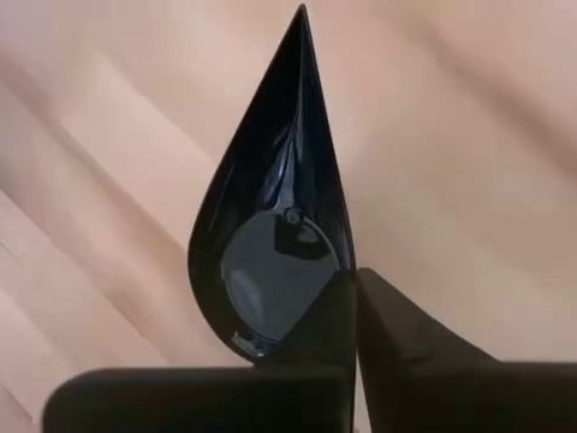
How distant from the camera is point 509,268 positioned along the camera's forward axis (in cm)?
13.7

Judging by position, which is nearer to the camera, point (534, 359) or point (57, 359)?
point (534, 359)

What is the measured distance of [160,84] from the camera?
178mm

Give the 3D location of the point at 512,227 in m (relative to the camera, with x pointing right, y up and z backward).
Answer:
(0.081, -0.004, -0.135)

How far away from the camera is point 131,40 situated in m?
0.180

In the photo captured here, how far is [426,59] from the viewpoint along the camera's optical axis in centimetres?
13.9

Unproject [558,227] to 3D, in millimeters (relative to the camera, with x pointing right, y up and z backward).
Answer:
(95, -4, -130)

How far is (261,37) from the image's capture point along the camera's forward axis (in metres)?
0.159

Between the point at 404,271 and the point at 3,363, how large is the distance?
0.764 feet

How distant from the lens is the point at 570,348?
0.435 ft

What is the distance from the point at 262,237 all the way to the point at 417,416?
6.7cm

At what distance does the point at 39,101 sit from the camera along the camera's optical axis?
0.202m

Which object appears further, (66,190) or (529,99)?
(66,190)

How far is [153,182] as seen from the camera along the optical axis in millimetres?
185

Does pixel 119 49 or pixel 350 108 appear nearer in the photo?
pixel 350 108

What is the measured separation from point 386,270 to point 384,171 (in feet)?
0.127

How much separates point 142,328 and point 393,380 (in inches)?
6.34

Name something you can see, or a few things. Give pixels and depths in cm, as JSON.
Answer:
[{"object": "glossy black teardrop plate", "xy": [274, 205], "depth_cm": 10.9}]
